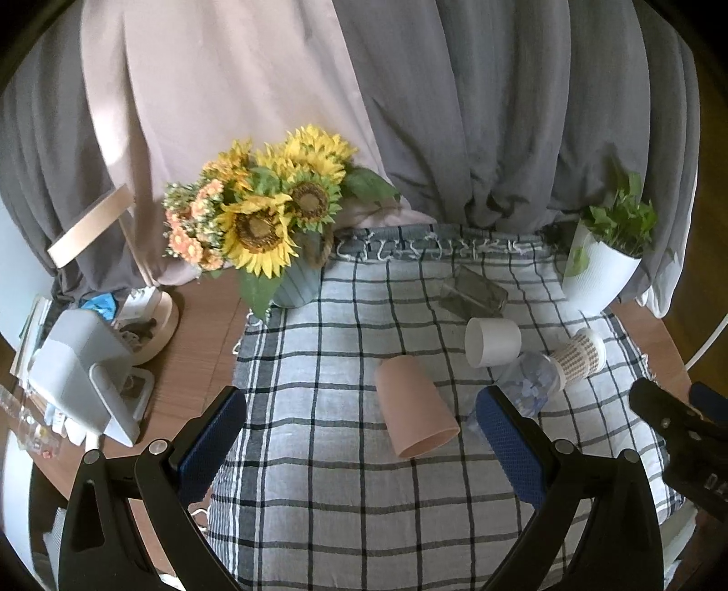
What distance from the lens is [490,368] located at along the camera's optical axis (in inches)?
14.64

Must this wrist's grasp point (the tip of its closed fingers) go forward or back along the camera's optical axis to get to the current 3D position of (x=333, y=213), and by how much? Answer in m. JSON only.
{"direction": "forward", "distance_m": 0.173}

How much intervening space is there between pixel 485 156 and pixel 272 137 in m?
0.369

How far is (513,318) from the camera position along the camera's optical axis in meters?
0.427

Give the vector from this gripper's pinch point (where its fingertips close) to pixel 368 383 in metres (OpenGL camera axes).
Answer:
(0.011, -0.068, -0.245)

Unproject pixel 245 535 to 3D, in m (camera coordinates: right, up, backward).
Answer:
(-0.140, -0.275, -0.232)

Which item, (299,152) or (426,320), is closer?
(299,152)

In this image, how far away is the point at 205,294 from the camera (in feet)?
1.760

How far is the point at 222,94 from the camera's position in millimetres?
303

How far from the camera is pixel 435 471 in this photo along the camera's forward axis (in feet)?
0.935

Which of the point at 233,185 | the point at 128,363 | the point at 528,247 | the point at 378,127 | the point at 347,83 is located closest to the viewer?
the point at 233,185

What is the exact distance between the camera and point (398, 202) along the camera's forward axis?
0.546m

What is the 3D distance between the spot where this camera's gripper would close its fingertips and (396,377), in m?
0.190

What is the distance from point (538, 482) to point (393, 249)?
0.524 m

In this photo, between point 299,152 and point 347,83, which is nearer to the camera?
point 299,152

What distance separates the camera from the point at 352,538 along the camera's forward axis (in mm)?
236

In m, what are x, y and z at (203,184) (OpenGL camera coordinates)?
(-0.189, 0.148, -0.273)

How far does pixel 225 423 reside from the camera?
0.282 ft

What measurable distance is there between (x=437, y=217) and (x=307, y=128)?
31.9 cm

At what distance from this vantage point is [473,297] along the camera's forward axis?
41.2 centimetres

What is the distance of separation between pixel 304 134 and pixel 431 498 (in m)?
0.511

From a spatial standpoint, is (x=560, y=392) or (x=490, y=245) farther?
(x=490, y=245)

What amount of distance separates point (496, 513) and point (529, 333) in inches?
11.44

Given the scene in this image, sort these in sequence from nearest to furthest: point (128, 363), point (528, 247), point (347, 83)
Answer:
1. point (128, 363)
2. point (347, 83)
3. point (528, 247)

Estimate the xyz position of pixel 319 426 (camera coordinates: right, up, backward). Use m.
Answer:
(-0.053, -0.152, -0.334)

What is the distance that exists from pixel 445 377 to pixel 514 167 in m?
0.381

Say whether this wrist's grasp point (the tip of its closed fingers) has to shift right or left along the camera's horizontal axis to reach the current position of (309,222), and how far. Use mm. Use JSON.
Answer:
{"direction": "left", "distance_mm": 56}
